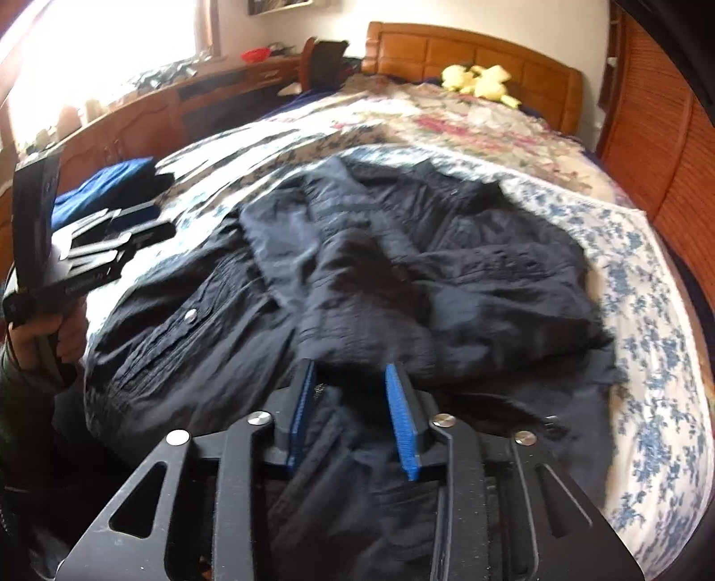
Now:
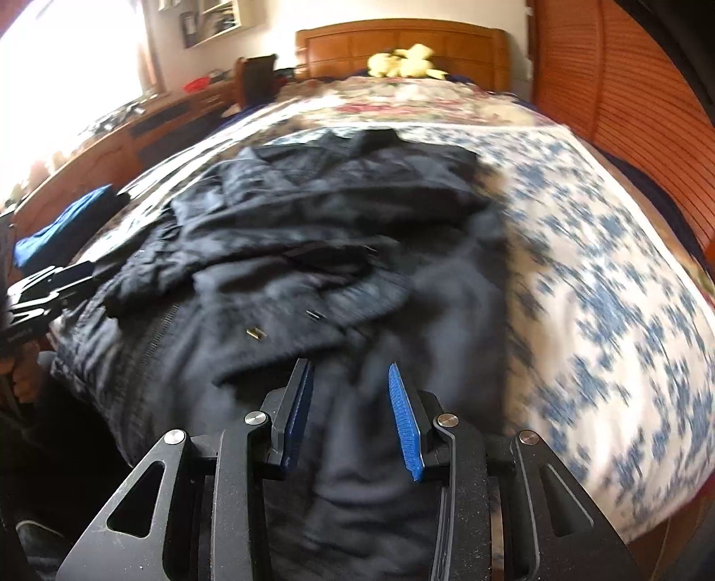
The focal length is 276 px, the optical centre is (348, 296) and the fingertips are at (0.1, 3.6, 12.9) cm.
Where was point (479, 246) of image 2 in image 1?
[596, 393]
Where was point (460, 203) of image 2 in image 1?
[588, 335]
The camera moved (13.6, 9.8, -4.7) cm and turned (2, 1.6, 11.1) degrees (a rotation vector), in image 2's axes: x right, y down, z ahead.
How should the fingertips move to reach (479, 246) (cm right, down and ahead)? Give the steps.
Match in image 1: (596, 393)
Lens distortion: too large to triangulate
Depth ~ 21.9 cm
Right of the camera ~ 11.4 cm
Down from the camera ~ -4.3 cm
From the fingertips = (right, down, depth) - fingertips = (11.4, -4.3, 21.9) - (0.1, 3.6, 12.9) = (11.3, -7.9, 9.0) cm
Would the fingertips close on that exact spot? no
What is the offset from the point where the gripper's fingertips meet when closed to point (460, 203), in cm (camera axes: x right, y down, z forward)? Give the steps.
Match in image 1: (588, 335)
Lens distortion: too large to triangulate
Depth ~ 26.1 cm
Right of the camera ~ 11.8 cm
Down from the camera ~ -9.8 cm
From the fingertips = (right, down, depth) - fingertips = (11.8, -9.8, 26.1) - (0.1, 3.6, 12.9) = (11.7, -13.4, 13.2) cm
Would the fingertips close on that exact spot? no
